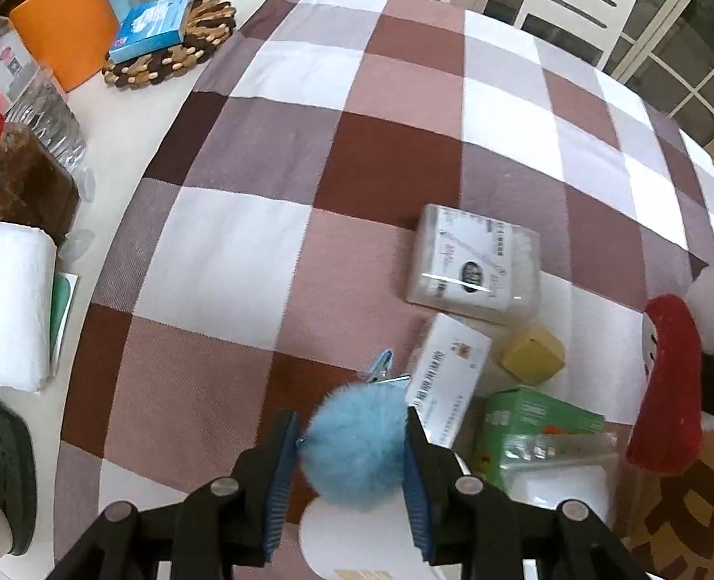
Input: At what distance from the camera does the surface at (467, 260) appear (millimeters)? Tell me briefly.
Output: Roughly 210 mm.
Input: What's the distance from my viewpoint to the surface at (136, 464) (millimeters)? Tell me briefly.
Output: Approximately 187 mm.
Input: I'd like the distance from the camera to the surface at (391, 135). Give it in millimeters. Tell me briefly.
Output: Estimated at 286 mm.
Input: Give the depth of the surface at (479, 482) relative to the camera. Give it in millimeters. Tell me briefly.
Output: About 74 mm from the camera.
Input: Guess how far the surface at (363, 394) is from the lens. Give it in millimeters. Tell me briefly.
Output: Its depth is about 114 mm.
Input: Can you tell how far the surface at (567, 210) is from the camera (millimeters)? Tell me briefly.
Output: It's about 285 mm away.
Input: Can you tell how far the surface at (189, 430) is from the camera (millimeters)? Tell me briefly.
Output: Somewhere near 199 mm.
